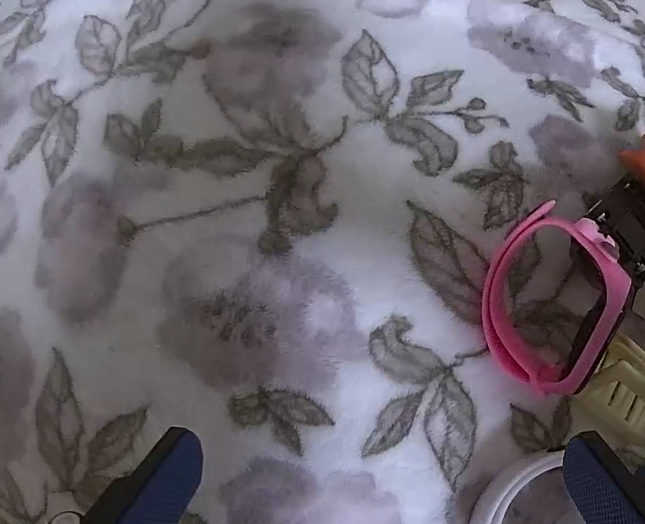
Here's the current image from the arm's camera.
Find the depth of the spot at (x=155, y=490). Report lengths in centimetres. 8.2 cm.
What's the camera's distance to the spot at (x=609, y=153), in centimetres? Approximately 17.6 cm.
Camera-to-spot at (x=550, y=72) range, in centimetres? The depth is 18.8 cm.
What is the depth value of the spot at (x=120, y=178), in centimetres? The depth is 16.8 cm.
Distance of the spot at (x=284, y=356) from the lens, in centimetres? 15.1 cm, roughly.
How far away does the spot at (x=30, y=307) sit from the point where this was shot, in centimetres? 15.3 cm from the camera.
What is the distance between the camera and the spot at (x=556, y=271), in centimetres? About 16.0 cm from the camera.
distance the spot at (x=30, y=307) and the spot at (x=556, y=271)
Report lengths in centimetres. Best guess: 22.0 cm.
